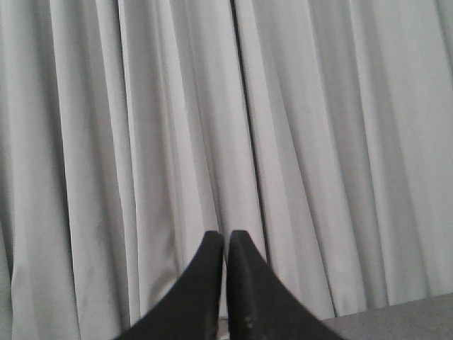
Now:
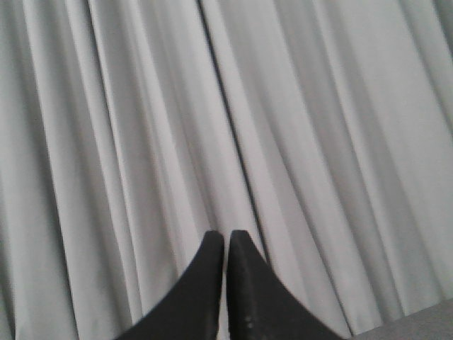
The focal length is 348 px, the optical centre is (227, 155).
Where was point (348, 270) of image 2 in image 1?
[342, 255]
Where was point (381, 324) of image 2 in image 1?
[365, 310]
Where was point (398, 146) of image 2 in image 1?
[413, 140]
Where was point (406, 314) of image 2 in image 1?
[391, 303]
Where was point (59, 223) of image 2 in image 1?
[65, 171]
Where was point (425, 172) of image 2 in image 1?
[435, 170]
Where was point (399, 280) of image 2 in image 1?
[390, 272]
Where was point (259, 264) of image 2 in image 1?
on the gripper
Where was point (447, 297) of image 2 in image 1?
[433, 294]
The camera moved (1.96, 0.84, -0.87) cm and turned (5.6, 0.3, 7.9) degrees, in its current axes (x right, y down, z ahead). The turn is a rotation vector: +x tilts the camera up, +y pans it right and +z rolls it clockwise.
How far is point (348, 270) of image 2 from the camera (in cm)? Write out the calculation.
Match in image 1: (342, 255)
Lens distortion: small
Corrected for the turn = (342, 255) rotated by (-5.6, -0.3, -7.9) degrees = (359, 275)
Shift in x = 359 − 348 = 11 px
Pixels from centre = 359 − 227 = 132 px
Depth = (focal length × move right − pixels from centre × move ahead) ÷ shift = (348 × 1.96 − 132 × (-0.87)) ÷ 11 = (682.08 − (-114.84)) ÷ 11 = 796.92 ÷ 11 = 72.4 cm
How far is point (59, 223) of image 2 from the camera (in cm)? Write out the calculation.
Match in image 1: (65, 171)
Lens distortion: small
Corrected for the turn = (65, 171) rotated by (-5.6, -0.3, -7.9) degrees = (67, 228)
Shift in x = 67 − 59 = 8 px, too small to triangulate
Depth by eye ≈ 67.1 cm
